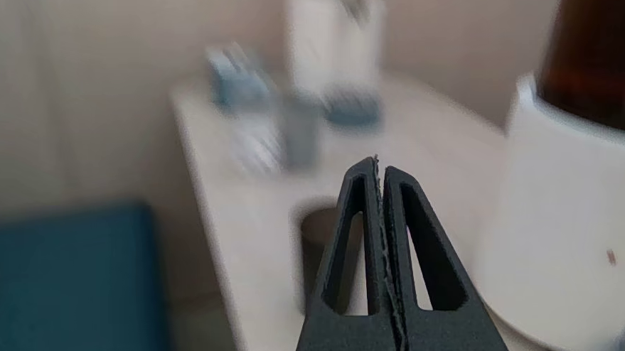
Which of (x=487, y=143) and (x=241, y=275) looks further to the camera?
(x=487, y=143)

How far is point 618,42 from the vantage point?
34.8 cm

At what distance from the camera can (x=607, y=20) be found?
1.155 ft

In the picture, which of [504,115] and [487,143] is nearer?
[487,143]

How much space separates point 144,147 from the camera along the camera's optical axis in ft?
4.162

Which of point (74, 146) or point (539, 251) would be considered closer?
point (539, 251)

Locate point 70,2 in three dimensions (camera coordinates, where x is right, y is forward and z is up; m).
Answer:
(-0.535, 1.066, 0.383)

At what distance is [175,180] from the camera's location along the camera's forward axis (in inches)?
52.82

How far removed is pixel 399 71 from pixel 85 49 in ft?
2.832

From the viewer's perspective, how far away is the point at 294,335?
18.46 inches

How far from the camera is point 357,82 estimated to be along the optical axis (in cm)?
104.2

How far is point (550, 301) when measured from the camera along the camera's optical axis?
42.5cm

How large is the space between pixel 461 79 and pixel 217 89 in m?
0.867

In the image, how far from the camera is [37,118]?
3.745 ft

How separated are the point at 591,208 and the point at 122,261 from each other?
0.938 metres

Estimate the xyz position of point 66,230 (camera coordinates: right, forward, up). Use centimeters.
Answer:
(-58.6, 112.6, -13.3)

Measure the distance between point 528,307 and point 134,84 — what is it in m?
1.056

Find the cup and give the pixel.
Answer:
(313,244)
